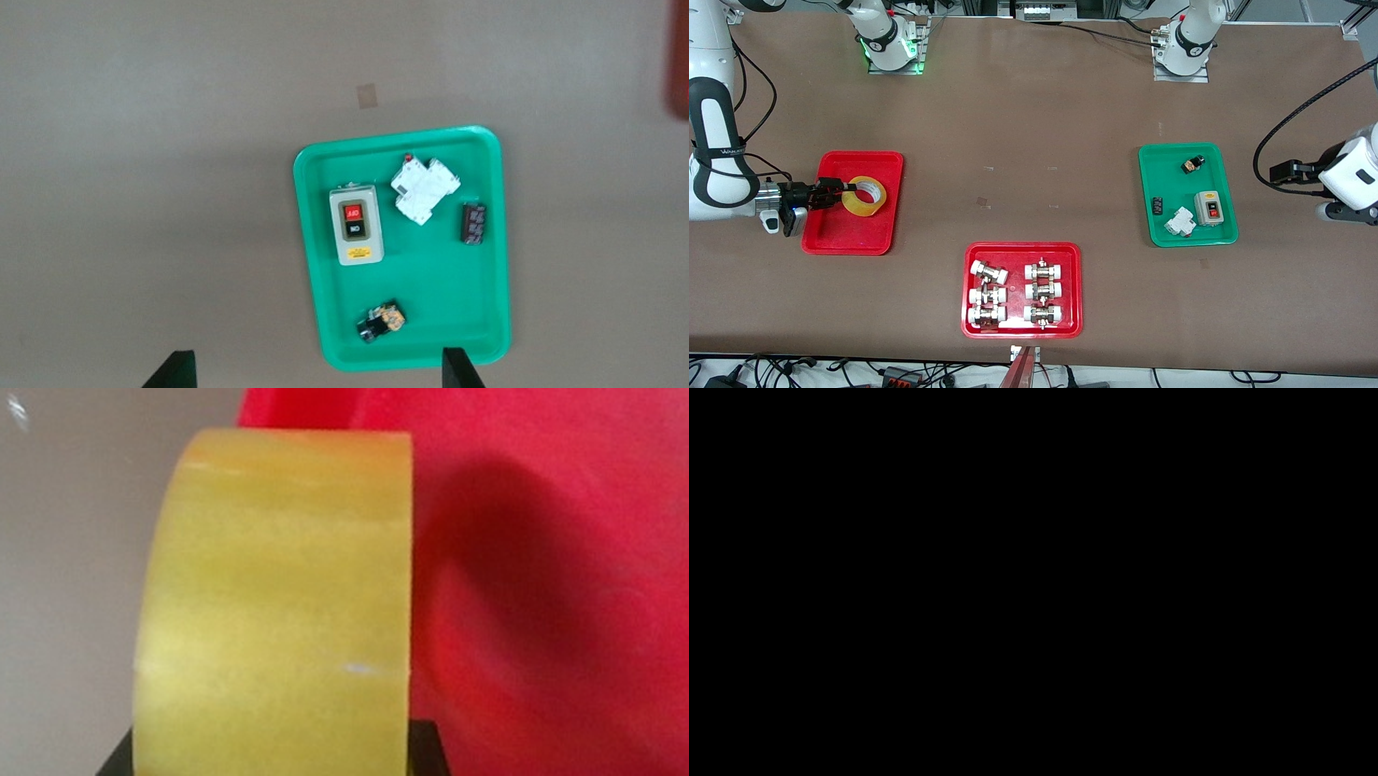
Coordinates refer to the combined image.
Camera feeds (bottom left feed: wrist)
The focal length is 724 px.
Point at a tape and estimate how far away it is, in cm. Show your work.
Position in the image: (272, 642)
Edge pixels: (135, 664), (409, 671)
Size in the image = √((409 - 135)² + (671 - 664)²) = 274 px
Real size ≈ 4.7 cm
Depth = focal length · real size / size in the image = 724 · 4.7 / 274 = 12.4 cm
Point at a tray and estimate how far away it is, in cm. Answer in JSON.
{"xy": [667, 419], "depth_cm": 16.5}
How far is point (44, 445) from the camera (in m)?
0.451
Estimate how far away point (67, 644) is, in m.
0.445
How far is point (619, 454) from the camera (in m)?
0.174
